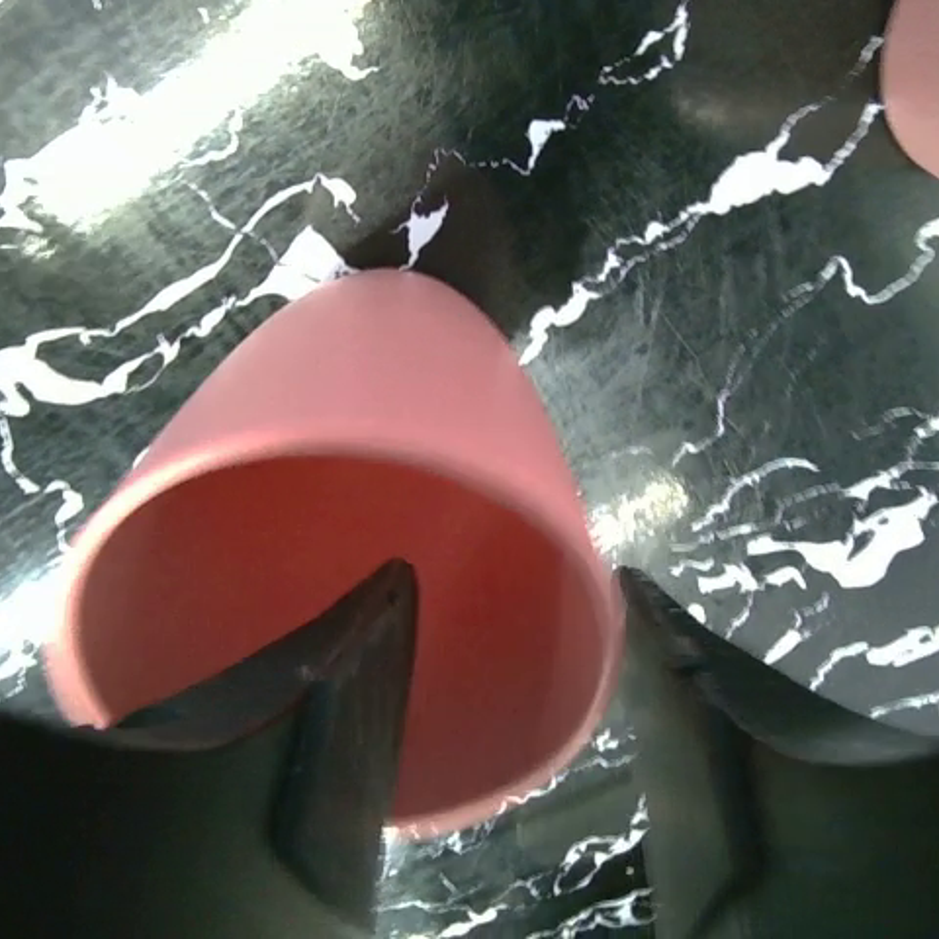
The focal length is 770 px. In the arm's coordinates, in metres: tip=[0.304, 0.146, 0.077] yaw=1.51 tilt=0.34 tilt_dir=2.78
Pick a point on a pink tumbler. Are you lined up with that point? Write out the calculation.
Pink tumbler: at (374, 429)
Spot straight below the gripper: (517, 575)
Error right in the image ≈ -0.020 m
Error up in the image ≈ 0.052 m
Image right, in the arm's axes = (cos(yaw), sin(yaw)) = (cos(1.51), sin(1.51)) = (0.061, 0.998)
Image up, in the arm's axes = (-sin(yaw), cos(yaw)) = (-0.998, 0.061)
Move = error right · image right + error up · image up = -0.020 · (0.061, 0.998) + 0.052 · (-0.998, 0.061) = (-0.053, -0.017) m
New position = tip + move = (0.304, 0.146) + (-0.053, -0.017) = (0.251, 0.129) m
Length of the move = √((-0.053)² + (-0.017)²) = 0.056 m
Lined up (within 0.02 m)? 0.056 ≥ 0.02, so no
